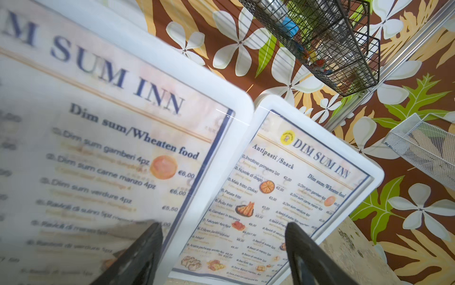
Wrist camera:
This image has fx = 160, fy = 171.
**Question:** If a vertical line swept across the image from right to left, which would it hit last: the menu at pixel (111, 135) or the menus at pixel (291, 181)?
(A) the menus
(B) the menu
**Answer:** B

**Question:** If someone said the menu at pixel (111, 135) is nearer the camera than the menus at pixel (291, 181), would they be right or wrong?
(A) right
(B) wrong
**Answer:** A

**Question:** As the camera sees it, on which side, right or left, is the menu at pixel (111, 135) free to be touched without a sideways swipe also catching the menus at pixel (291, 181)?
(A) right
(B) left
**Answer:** B

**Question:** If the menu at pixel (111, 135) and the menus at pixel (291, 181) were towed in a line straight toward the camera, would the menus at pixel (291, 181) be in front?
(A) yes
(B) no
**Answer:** B

